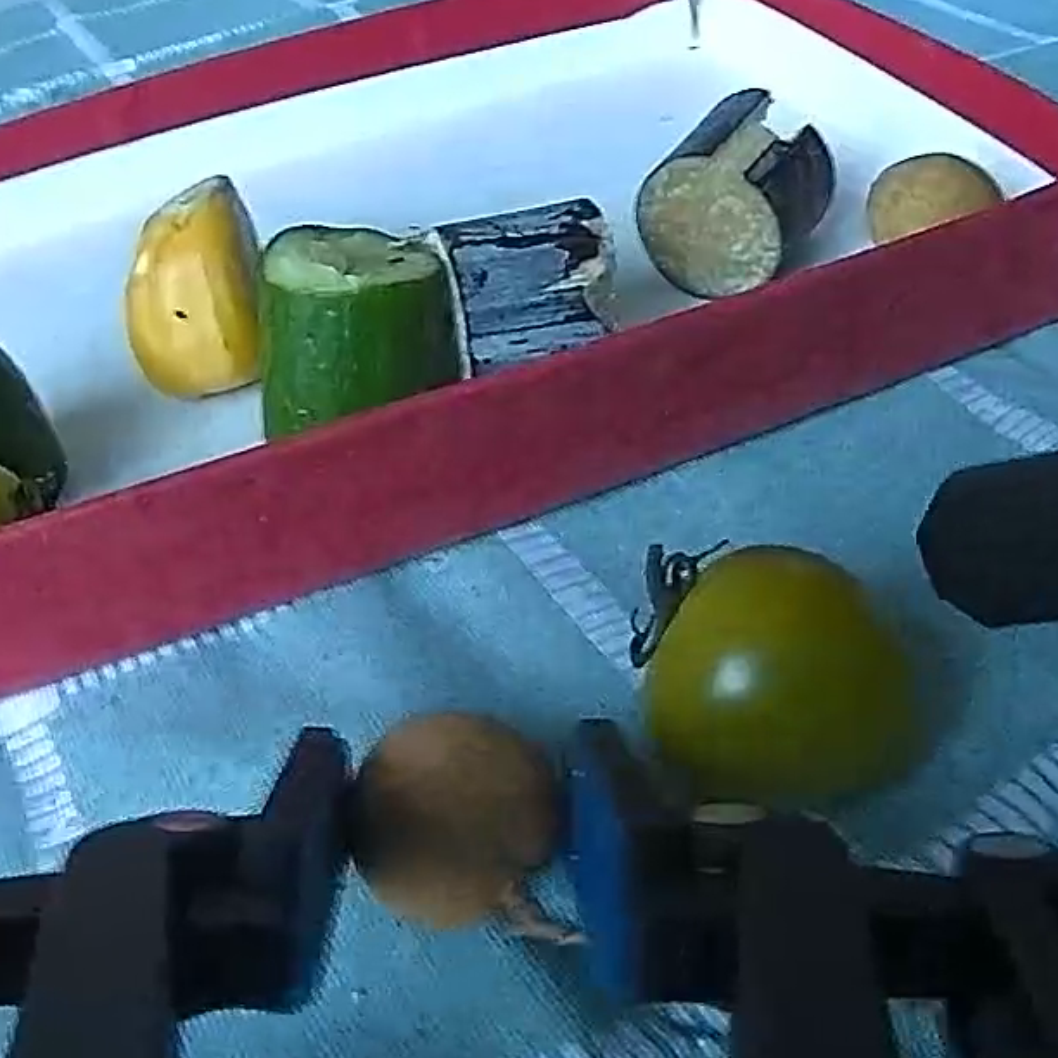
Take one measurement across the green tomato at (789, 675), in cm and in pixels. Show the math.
Physical size ≈ 3.6 cm
Edges: (636, 672), (914, 679)
Size in pixels = √((914 − 636)² + (679 − 672)²) = 278 px
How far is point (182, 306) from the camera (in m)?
0.24
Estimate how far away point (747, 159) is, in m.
0.25
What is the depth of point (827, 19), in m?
0.33
